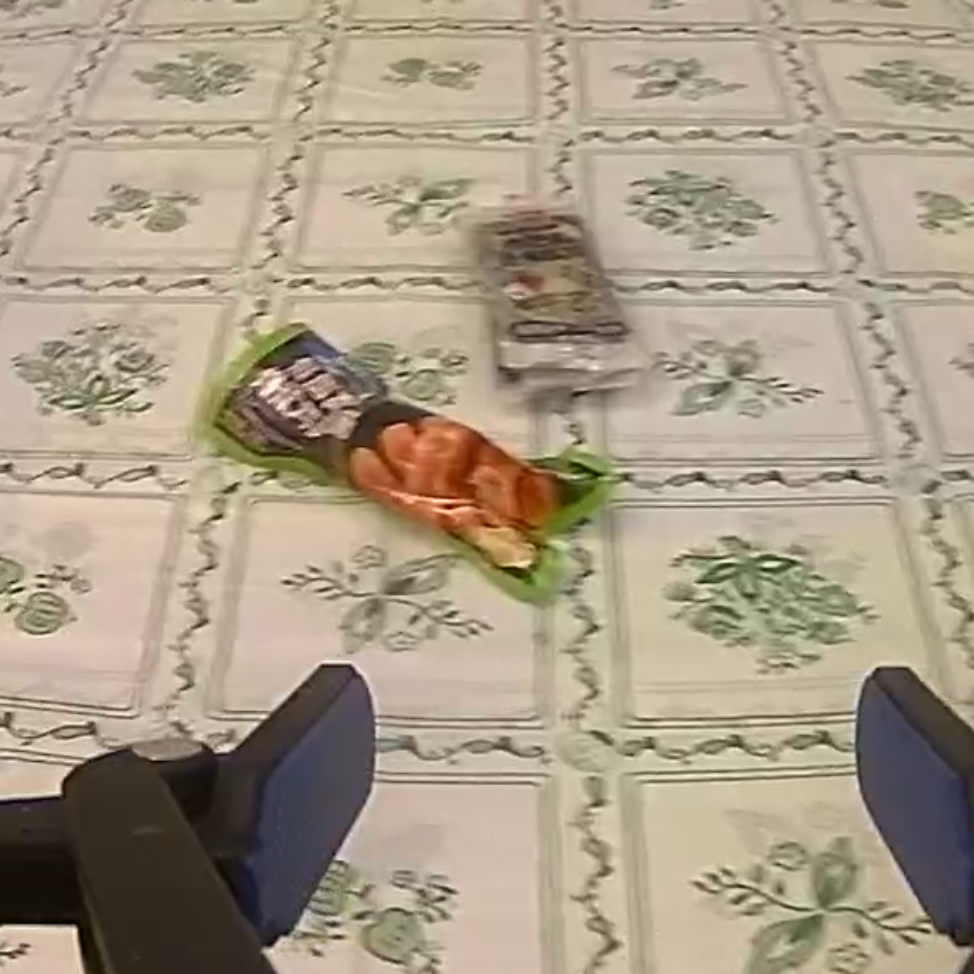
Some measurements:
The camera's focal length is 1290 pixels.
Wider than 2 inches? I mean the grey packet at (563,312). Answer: no
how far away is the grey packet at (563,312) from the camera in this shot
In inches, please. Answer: Somewhere near 14.8 inches.
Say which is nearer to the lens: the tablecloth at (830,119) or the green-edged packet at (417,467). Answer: Pretty sure it's the green-edged packet.
